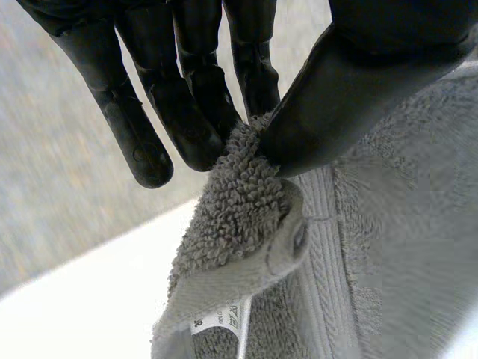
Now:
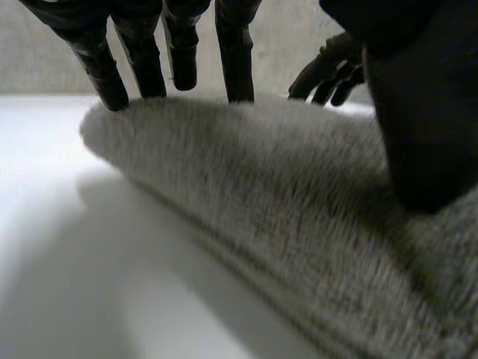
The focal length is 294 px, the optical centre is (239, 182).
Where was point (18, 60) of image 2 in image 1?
[172, 182]
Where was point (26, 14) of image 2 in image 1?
[169, 148]
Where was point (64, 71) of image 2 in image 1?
[200, 176]
